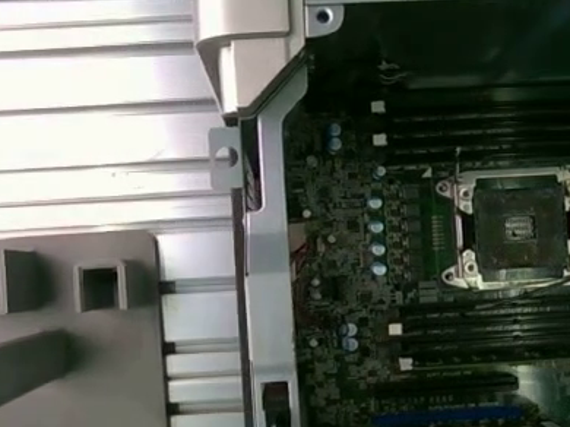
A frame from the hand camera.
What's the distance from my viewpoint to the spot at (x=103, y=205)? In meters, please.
approximately 0.385 m

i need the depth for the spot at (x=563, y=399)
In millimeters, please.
approximately 356 mm

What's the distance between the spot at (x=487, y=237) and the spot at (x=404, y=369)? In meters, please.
approximately 0.098 m

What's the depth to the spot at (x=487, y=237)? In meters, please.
approximately 0.361 m

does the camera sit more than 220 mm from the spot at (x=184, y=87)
yes

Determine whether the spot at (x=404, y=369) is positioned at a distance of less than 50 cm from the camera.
yes

